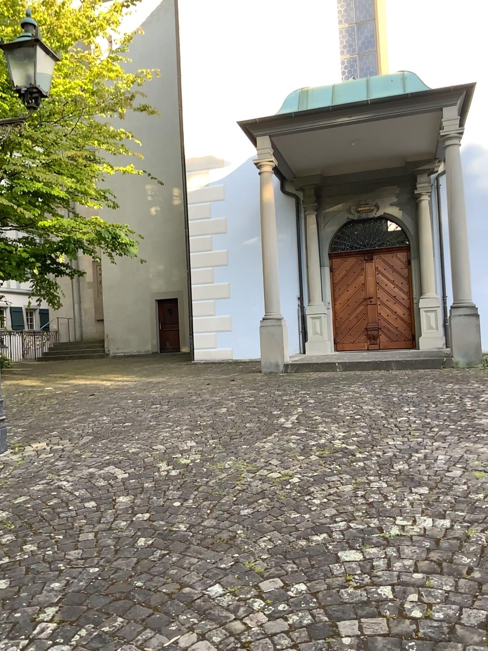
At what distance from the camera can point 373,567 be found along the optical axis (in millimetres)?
2350

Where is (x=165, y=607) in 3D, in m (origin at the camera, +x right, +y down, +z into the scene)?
(-0.31, 1.17, 2.19)

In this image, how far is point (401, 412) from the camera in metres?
4.96

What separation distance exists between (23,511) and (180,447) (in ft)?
4.86

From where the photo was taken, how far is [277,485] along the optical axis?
11.4ft

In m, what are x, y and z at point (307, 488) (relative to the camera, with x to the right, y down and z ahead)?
(0.40, 1.06, 3.37)

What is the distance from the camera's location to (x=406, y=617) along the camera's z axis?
199cm

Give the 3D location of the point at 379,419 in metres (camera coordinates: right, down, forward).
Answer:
(1.20, 0.90, 4.79)

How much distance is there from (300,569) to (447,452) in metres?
1.82

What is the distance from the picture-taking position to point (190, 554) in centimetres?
262

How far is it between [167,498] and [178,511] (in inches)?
9.1

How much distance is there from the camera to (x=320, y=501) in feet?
10.3

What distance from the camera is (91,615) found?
217cm

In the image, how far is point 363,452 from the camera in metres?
3.96

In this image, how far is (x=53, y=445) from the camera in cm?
499
